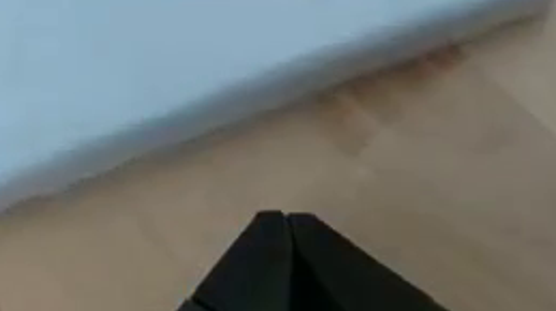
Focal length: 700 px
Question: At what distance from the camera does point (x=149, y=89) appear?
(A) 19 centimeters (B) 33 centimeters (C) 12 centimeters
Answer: C

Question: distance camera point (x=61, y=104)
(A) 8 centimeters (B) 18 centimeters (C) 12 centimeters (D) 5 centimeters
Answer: C

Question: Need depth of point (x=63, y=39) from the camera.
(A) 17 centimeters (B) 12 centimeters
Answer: B

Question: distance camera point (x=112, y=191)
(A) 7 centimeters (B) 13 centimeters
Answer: B

